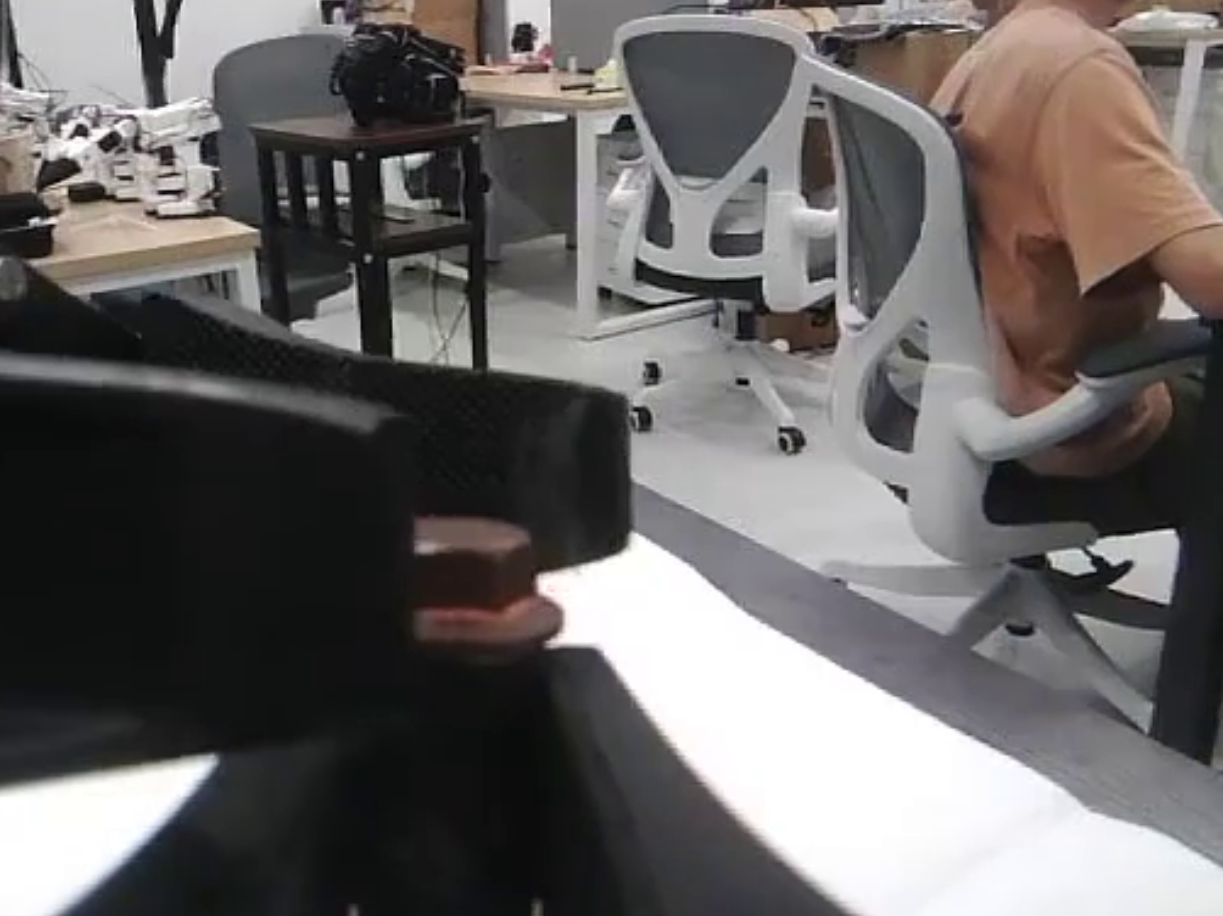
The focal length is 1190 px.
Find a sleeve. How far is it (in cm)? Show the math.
Pixel: (1121, 198)
Endpoints: (1062, 78), (1150, 251)
Apparent size = sqrt((1150 - 1062)**2 + (251 - 78)**2) = 194 px
True size ~ 21.2 cm
Depth = focal length * true size / apparent size = 1190 * 21.2 / 194 = 130.0 cm
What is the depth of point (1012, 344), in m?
1.488
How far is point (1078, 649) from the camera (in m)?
1.774
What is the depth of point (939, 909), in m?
0.465
